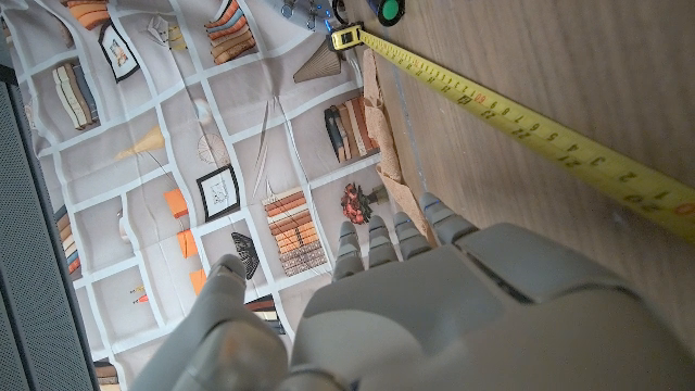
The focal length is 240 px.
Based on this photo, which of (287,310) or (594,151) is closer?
(594,151)

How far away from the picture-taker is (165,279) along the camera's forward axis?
2.009ft

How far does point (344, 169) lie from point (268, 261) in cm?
27.9

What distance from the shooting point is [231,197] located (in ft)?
1.976

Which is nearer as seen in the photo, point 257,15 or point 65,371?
point 257,15

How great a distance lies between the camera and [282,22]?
1.946ft

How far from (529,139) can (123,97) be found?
858 mm

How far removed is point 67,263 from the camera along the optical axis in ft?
2.059

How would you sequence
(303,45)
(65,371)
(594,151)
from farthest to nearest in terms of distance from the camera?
(65,371)
(303,45)
(594,151)

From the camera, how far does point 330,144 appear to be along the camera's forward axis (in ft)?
1.928

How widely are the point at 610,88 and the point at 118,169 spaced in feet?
2.800

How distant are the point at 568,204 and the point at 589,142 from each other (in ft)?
0.098

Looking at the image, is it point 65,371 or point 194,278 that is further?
point 65,371

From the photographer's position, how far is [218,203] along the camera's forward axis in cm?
60.5

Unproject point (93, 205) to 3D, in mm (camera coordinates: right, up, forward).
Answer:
(-639, -11, 623)

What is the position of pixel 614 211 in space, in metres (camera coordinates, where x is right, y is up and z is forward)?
(0.103, -0.003, 0.092)

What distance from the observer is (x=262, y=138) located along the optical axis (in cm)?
60.3

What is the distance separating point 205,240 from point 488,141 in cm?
63.8

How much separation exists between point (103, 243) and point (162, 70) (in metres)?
0.432

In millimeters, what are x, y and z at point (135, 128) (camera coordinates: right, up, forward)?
(-528, 170, 616)

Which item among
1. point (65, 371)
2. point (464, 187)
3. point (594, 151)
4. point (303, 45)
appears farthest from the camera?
point (65, 371)

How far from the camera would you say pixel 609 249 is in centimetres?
9.8

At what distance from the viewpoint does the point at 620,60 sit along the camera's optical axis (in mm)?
78
